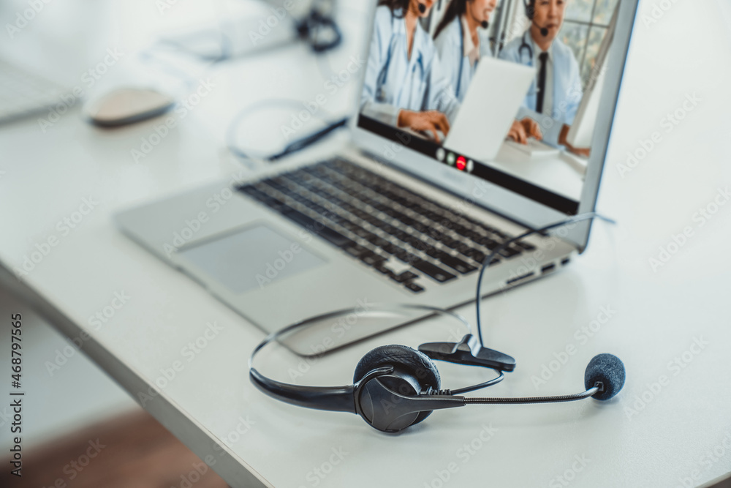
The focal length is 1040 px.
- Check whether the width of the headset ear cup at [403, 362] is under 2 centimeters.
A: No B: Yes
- A
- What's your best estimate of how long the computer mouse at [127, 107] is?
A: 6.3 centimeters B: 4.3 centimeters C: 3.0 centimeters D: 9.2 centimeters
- D
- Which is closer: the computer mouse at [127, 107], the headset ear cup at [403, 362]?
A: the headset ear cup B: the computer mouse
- A
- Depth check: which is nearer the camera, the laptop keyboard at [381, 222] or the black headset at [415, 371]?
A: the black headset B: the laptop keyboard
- A
